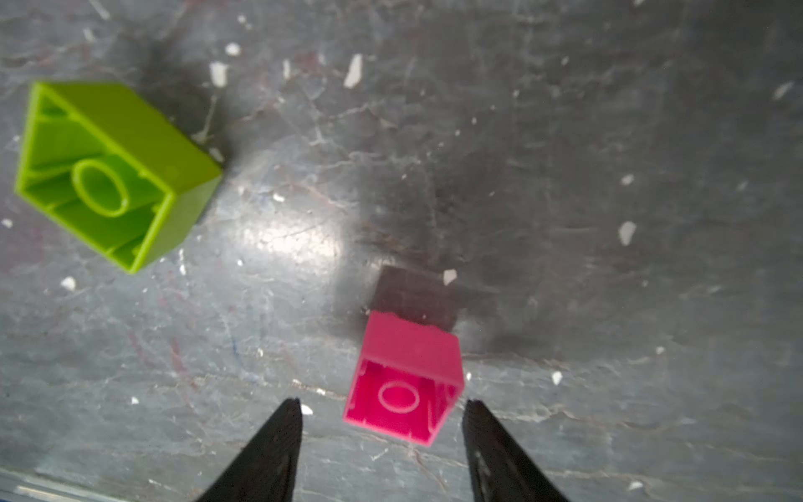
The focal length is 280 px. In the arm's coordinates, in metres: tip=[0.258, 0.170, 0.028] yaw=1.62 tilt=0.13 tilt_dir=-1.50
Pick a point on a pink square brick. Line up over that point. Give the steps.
Pink square brick: at (406, 382)
Spot straight below the gripper: (389, 412)
Gap right in the image: about 0.004 m
Gap up in the image: about 0.010 m
Image right, in the arm's axes = (cos(yaw), sin(yaw)) = (cos(1.62), sin(1.62)) = (-0.049, 0.999)
Image up, in the arm's axes = (-sin(yaw), cos(yaw)) = (-0.999, -0.049)
Move = gap right * image right + gap up * image up = 0.004 * (-0.049, 0.999) + 0.010 * (-0.999, -0.049) = (-0.010, 0.004) m
Goal = tip + move = (0.258, 0.170) + (-0.010, 0.004) = (0.248, 0.174) m
Length of the move = sqrt((-0.010)^2 + 0.004^2) = 0.011 m
Lined up before moving (within 0.02 m)? 0.011 < 0.02, so yes
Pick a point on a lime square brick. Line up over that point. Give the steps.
Lime square brick: at (113, 173)
Spot straight below the gripper: (389, 412)
Gap right in the image: about -0.068 m
Gap up in the image: about 0.072 m
Image right, in the arm's axes = (cos(yaw), sin(yaw)) = (cos(1.62), sin(1.62)) = (-0.049, 0.999)
Image up, in the arm's axes = (-sin(yaw), cos(yaw)) = (-0.999, -0.049)
Move = gap right * image right + gap up * image up = -0.068 * (-0.049, 0.999) + 0.072 * (-0.999, -0.049) = (-0.069, -0.071) m
Goal = tip + move = (0.258, 0.170) + (-0.069, -0.071) = (0.189, 0.099) m
Length of the move = sqrt((-0.069)^2 + (-0.071)^2) = 0.099 m
Lined up before moving (within 0.02 m)? 0.099 >= 0.02, so no
